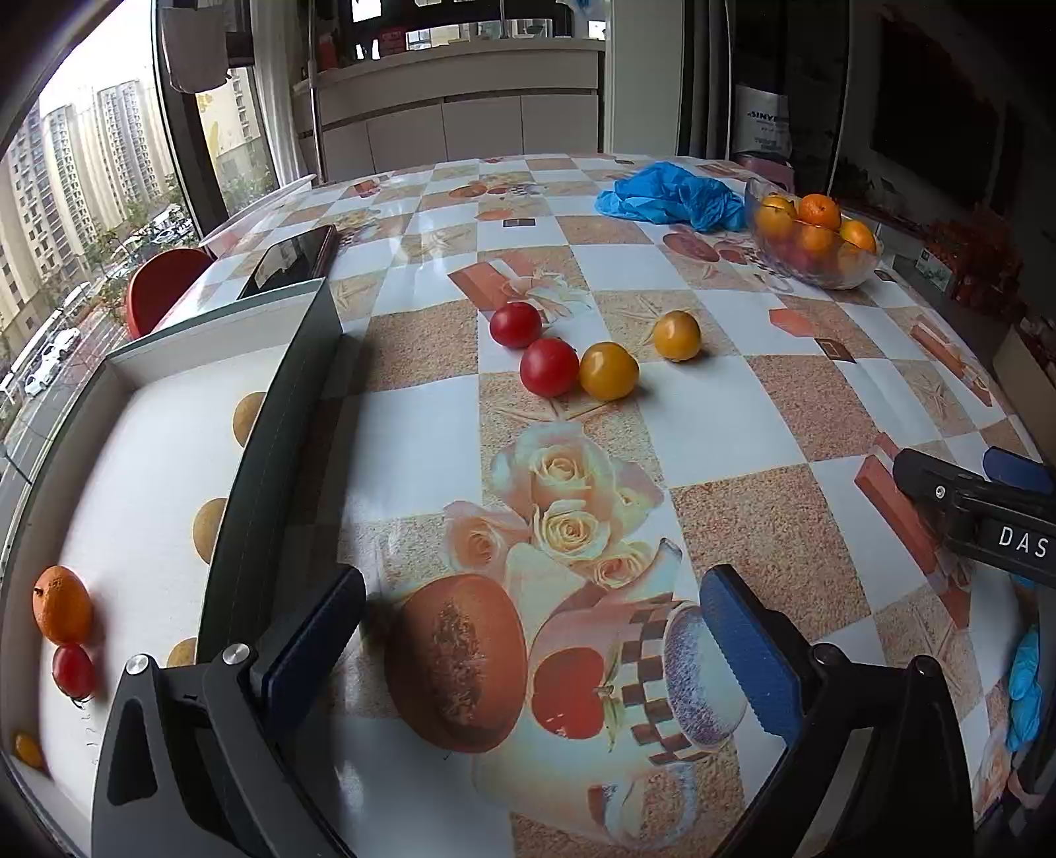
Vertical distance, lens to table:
117 mm
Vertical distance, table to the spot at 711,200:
24 mm
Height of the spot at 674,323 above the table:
19 mm
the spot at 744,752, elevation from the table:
0 mm
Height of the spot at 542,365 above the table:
17 mm
